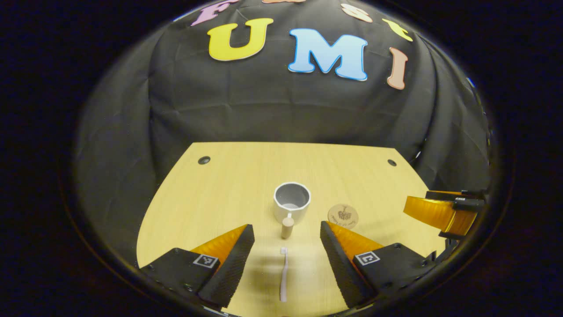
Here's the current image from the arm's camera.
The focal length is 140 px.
Prompt: Verify: the cup at (292, 202) has smaller depth from the camera than pixel (336, 108). Answer in JSON.
Response: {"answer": true}

Prompt: how far away is pixel (379, 186) from the camera in this shot
Give it in mm. Answer in JSON.
Response: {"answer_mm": 426}

Prompt: 500 mm: is the coaster at (342, 216) farther than that from the camera? Answer in JSON.
Response: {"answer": false}

Prompt: quick q: pixel (286, 167) farther from cam than pixel (313, 119)? Answer in JSON.
Response: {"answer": false}

Prompt: How far does pixel (339, 111) lie from the point of view of this shot? Give it in mm. Answer in JSON.
Response: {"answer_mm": 630}

Prompt: Estimate how far from the lens pixel (190, 79) is. Give it in mm. Answer in JSON.
Response: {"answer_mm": 487}

Prompt: Let me check the distance from the cup at (292, 202) to the coaster at (342, 216). Give it in mm. Answer in JSON.
Response: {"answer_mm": 155}

